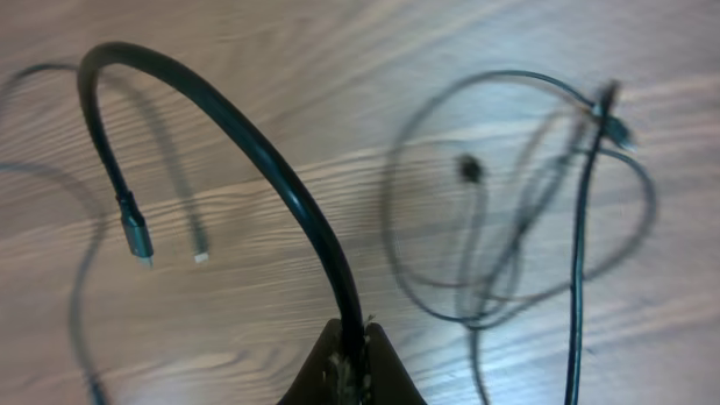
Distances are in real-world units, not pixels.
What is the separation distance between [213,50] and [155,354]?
1.013ft

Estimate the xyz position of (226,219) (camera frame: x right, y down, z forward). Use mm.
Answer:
(-125, 16, 353)

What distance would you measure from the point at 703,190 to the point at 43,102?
58.8 cm

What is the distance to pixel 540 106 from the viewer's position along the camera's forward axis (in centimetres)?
29.2

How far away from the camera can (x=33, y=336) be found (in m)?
0.415

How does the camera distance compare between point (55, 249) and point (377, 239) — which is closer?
point (377, 239)

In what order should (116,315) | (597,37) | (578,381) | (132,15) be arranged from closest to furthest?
1. (597,37)
2. (578,381)
3. (132,15)
4. (116,315)

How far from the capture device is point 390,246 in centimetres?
32.8

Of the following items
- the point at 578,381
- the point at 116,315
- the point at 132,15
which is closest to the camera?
the point at 578,381

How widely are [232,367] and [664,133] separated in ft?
1.396

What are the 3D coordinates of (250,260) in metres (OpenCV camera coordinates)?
(-0.103, 0.054, 0.354)

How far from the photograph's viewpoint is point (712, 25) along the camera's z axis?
0.871 ft

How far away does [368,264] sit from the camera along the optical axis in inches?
13.14

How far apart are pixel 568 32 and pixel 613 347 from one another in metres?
0.253

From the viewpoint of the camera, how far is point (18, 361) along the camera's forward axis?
0.424 meters

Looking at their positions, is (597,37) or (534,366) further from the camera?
(534,366)

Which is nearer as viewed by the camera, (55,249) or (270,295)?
(270,295)

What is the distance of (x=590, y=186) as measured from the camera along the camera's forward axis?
0.293 m

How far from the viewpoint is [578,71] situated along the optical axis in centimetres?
28.4

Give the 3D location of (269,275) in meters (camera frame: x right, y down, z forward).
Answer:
(-0.085, 0.068, 0.352)

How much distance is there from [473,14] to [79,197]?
40.9cm

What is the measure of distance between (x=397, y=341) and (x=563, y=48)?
0.902 feet

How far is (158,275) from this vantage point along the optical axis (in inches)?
14.75
